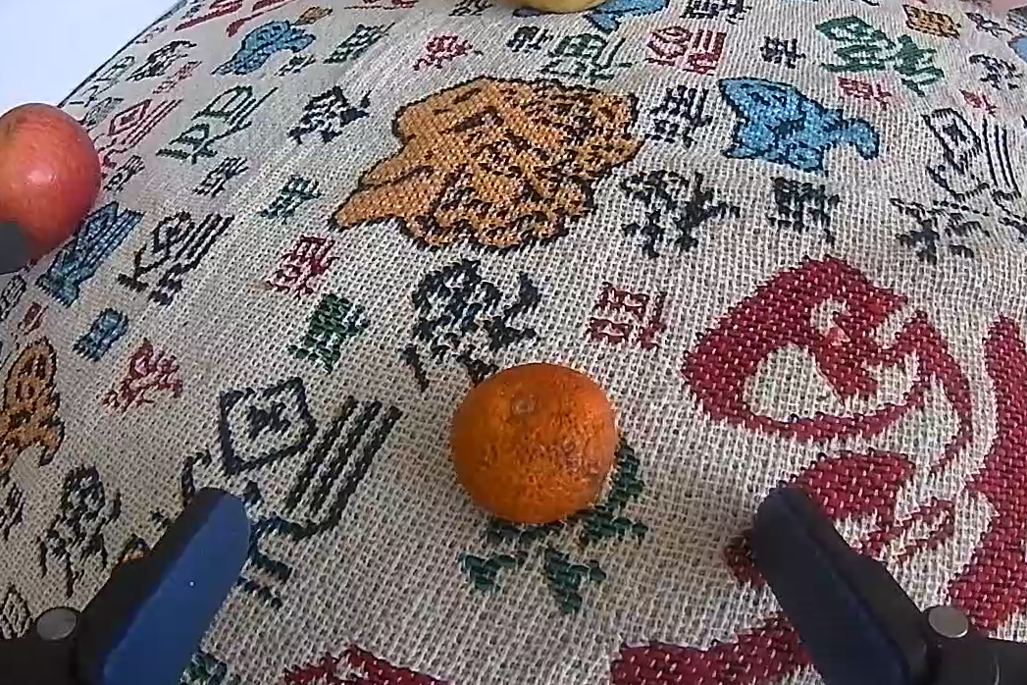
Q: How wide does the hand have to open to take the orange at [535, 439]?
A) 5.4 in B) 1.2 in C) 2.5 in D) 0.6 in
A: B) 1.2 in
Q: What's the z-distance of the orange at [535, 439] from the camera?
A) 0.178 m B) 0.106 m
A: B) 0.106 m
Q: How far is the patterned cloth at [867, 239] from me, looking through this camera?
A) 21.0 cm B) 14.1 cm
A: B) 14.1 cm
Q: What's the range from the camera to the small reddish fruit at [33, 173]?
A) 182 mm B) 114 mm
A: A) 182 mm
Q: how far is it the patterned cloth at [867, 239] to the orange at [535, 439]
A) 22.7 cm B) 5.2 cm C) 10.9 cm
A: C) 10.9 cm
